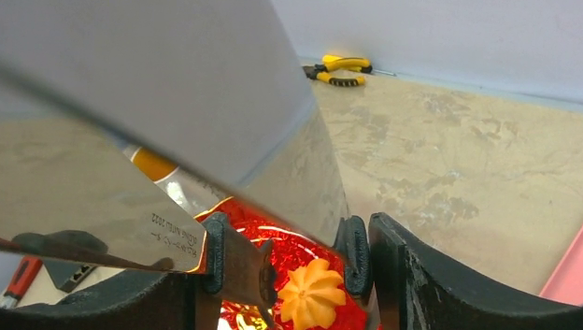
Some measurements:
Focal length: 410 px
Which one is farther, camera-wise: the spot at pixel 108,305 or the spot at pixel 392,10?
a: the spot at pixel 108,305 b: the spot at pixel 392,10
b
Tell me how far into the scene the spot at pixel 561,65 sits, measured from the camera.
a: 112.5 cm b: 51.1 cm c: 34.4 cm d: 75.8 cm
b
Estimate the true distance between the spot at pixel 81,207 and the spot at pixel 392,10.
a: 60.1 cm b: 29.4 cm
a
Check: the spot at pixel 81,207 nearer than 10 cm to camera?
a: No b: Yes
b
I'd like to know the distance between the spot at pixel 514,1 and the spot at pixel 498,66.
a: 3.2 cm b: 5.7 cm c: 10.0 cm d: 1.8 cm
c
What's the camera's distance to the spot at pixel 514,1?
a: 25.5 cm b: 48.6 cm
b
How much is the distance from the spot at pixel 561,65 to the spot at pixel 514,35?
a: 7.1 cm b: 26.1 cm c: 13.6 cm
a
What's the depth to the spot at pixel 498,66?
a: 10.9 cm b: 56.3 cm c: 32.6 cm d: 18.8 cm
b
